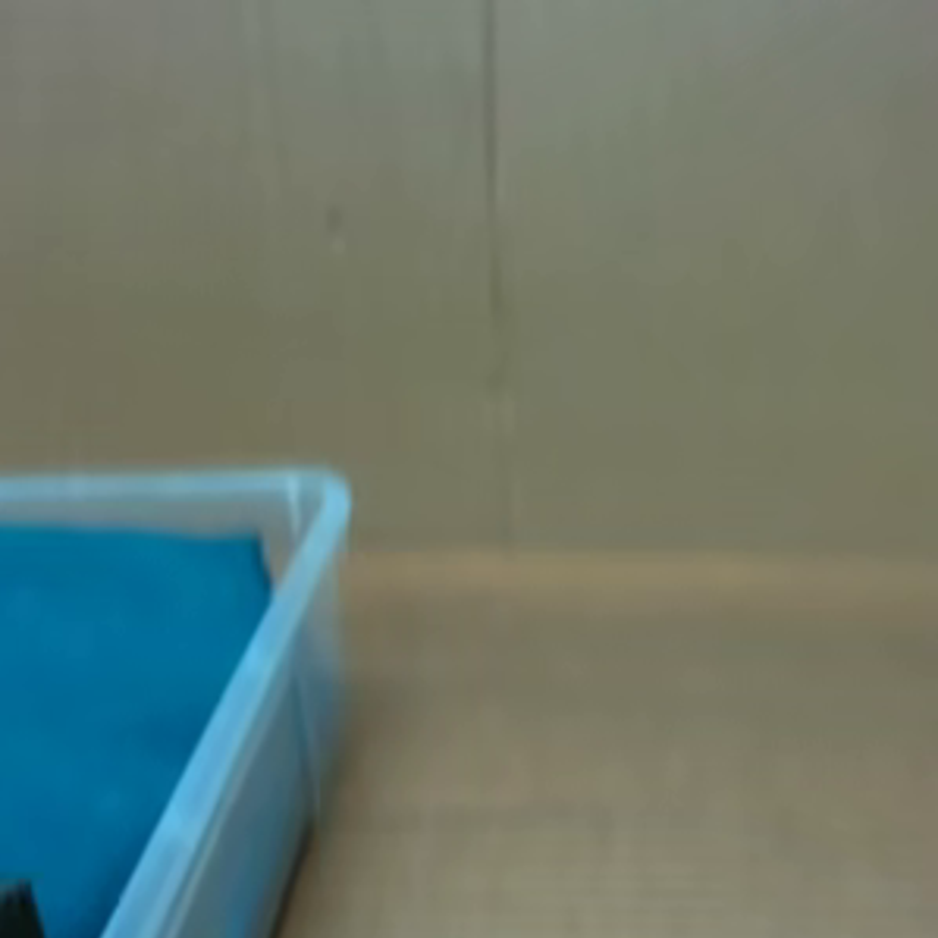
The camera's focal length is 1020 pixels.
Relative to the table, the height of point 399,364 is 12.5 cm.
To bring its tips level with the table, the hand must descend 25.2 cm.
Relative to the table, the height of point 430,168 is 24.4 cm.
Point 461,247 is 19.8 cm above the table.
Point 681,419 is 8.6 cm above the table.
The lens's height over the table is 32.8 cm.
